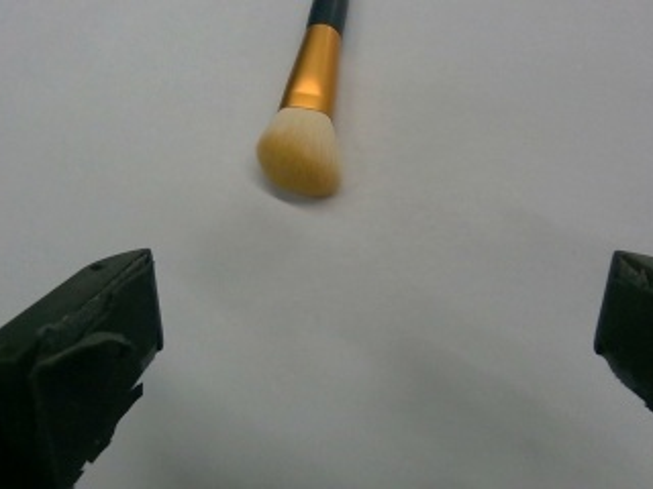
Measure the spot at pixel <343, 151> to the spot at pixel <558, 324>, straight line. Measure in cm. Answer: 10.3 centimetres
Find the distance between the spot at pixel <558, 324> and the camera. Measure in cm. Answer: 14.7 centimetres
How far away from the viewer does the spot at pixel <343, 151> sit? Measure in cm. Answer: 18.4 centimetres
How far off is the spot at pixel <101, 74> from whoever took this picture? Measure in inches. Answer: 8.7 inches
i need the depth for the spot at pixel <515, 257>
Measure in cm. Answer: 15.8 centimetres
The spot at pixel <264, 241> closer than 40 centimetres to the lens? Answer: yes
